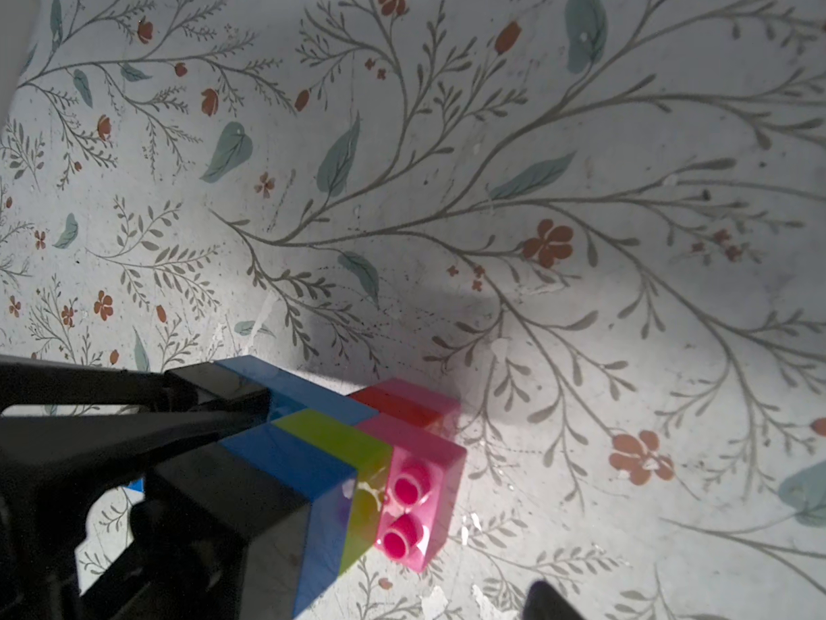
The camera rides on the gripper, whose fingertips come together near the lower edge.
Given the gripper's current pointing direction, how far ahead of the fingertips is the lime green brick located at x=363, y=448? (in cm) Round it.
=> 3 centimetres.
